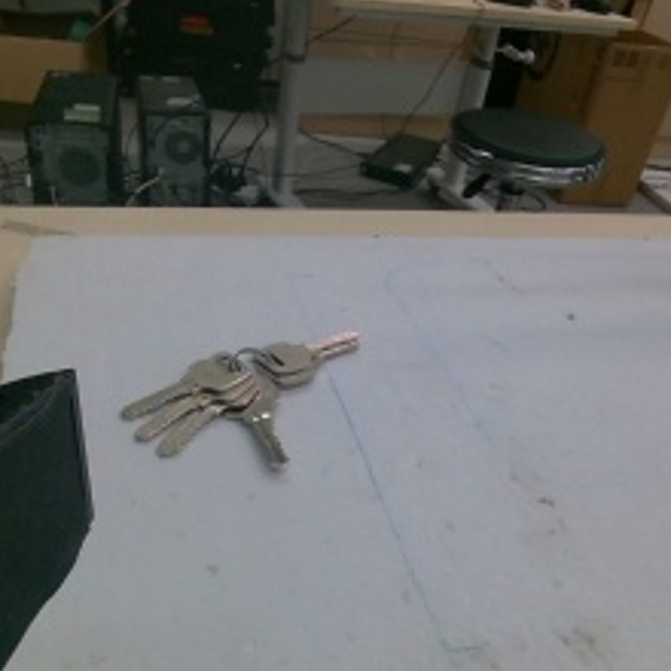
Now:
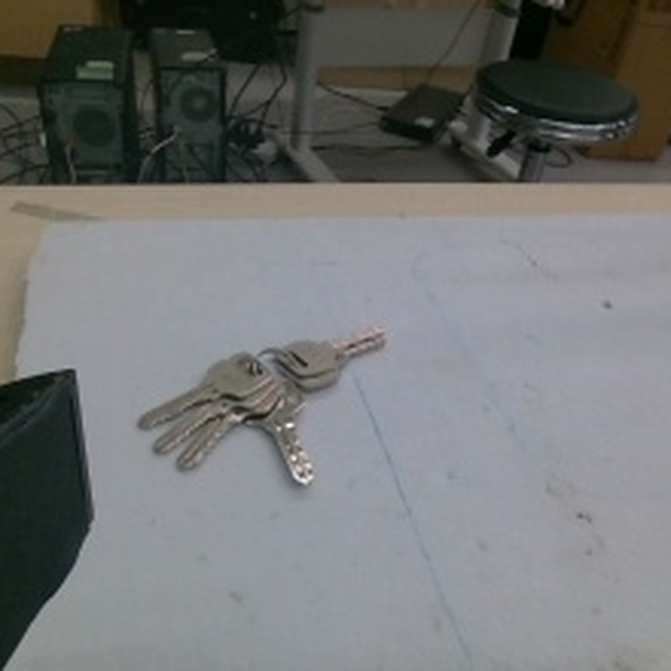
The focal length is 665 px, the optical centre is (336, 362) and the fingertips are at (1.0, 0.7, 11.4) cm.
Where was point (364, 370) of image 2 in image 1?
[338, 370]
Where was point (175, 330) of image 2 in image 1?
[158, 333]
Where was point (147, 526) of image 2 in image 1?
[129, 505]
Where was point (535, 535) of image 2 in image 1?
[500, 517]
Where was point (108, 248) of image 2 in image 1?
[94, 260]
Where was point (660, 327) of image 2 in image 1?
[620, 337]
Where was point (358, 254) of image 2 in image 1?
[334, 269]
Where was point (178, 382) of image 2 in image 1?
[160, 378]
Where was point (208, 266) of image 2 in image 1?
[190, 277]
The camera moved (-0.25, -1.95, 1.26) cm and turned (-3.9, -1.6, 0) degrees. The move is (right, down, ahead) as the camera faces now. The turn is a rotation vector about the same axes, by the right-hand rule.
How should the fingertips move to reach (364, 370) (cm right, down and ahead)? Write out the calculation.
Same point in image 1: (338, 370)
Lens distortion: small
Without the rotation = (338, 370) rotated by (3.9, 1.6, 0) degrees = (357, 325)
Shift in y = 325 - 370 = -45 px
Pixels from centre = 325 - 362 = -37 px
Depth = (focal length * move down - pixels from centre * move ahead) / shift = (665 * (-1.95) - (-37) * 1.26) / (-45) = (-1296.75 - (-46.62)) / (-45) = -1250.13 / (-45) = 27.8 cm
Right of the camera = (x - centre x) * depth / focal length = (364 - 336) * 27.8 / 665 = 1.2 cm
Down from the camera = (y - centre y) * depth / focal length = (370 - 362) * 27.8 / 665 = 0.3 cm
Offset = (right, down, depth) - fingertips = (1.2, 0.3, 27.8) - (1.0, 0.7, 11.4) = (0.2, -0.4, 16.4) cm
Would the fingertips close on that exact spot? no
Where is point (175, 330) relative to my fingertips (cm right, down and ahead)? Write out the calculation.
Same point in image 1: (158, 333)
Lens distortion: small
Without the rotation = (158, 333) rotated by (3.9, 1.6, 0) degrees = (177, 288)
Shift in y = 288 - 330 = -42 px
Pixels from centre = 288 - 362 = -74 px
Depth = (focal length * move down - pixels from centre * move ahead) / shift = (665 * (-1.95) - (-74) * 1.26) / (-42) = (-1296.75 - (-93.24)) / (-42) = -1203.51 / (-42) = 28.7 cm
Right of the camera = (x - centre x) * depth / focal length = (175 - 336) * 28.7 / 665 = -6.9 cm
Down from the camera = (y - centre y) * depth / focal length = (330 - 362) * 28.7 / 665 = -1.4 cm
Offset = (right, down, depth) - fingertips = (-6.9, -1.4, 28.7) - (1.0, 0.7, 11.4) = (-7.9, -2.1, 17.3) cm
Would the fingertips close on that exact spot? no
